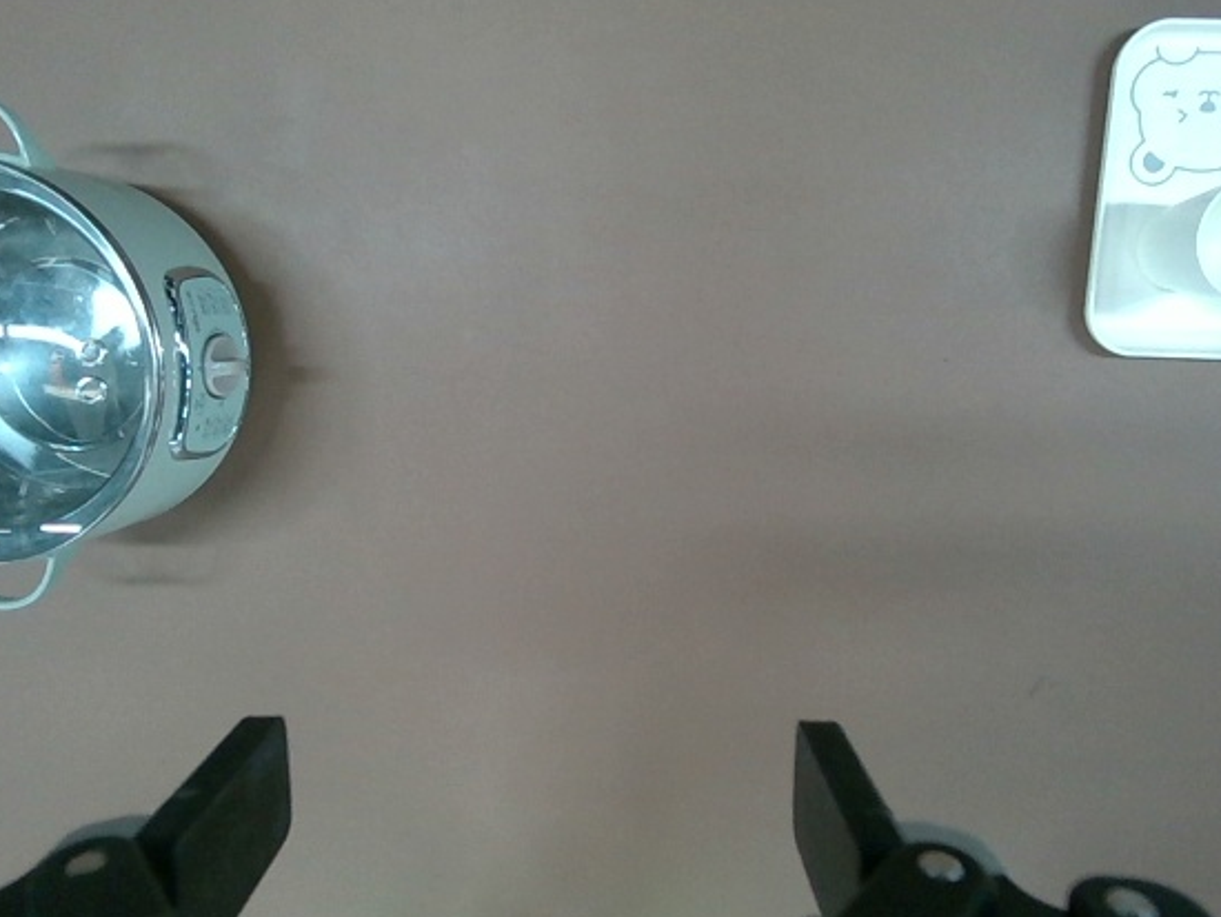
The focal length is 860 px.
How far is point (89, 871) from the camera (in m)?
0.10
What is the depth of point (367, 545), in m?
0.65
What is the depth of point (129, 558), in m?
0.66
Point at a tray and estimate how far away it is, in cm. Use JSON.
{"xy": [1188, 320], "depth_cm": 59.0}
